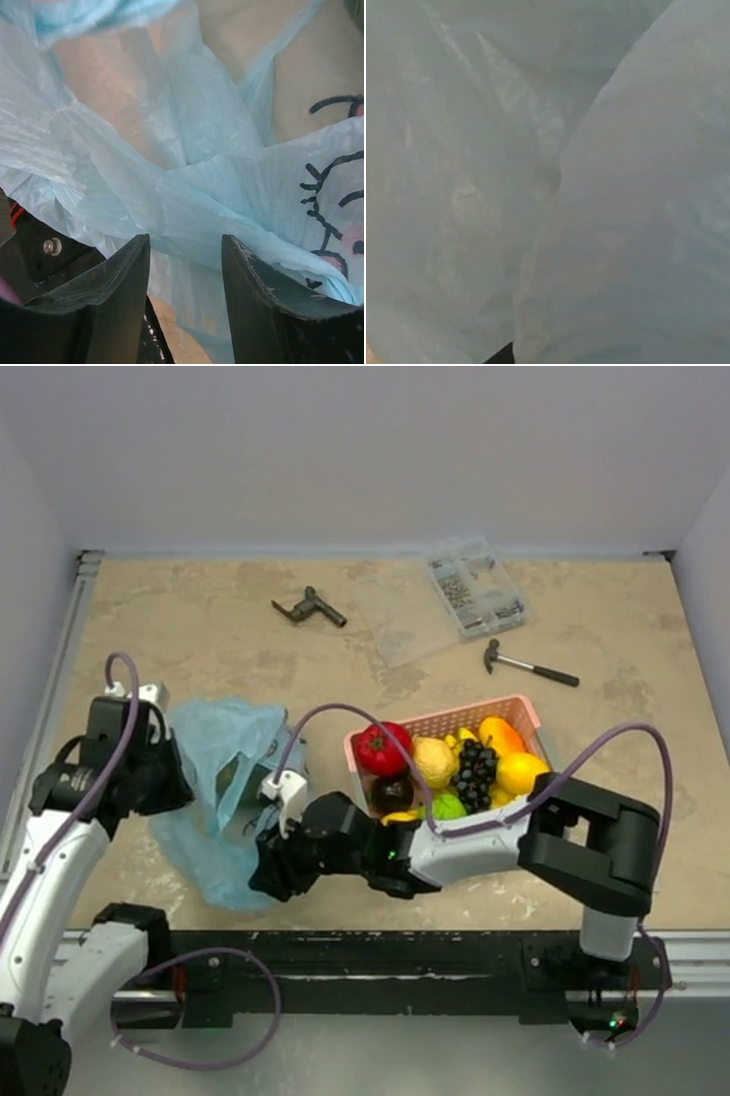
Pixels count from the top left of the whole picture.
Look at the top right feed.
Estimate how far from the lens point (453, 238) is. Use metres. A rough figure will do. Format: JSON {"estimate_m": 0.23}
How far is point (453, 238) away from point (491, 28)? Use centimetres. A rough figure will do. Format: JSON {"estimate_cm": 8}
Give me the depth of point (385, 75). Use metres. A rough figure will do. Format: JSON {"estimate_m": 0.22}
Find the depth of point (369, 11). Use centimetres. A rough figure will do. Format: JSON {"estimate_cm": 21}
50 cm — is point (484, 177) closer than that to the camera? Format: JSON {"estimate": true}
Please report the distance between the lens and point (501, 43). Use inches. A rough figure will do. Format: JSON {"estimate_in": 8}
